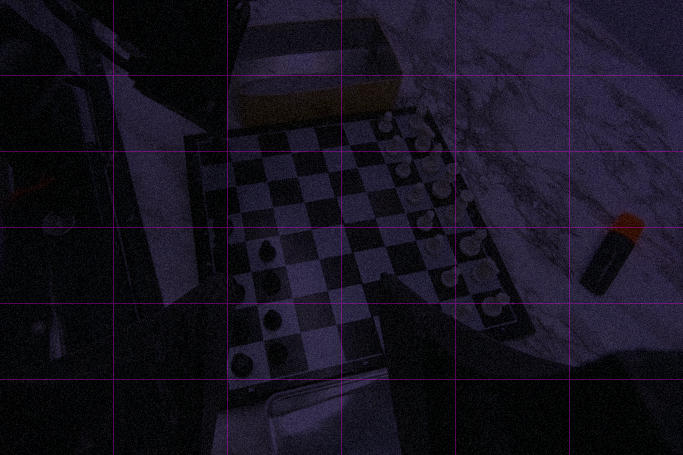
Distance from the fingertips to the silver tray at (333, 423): 22.3 cm.
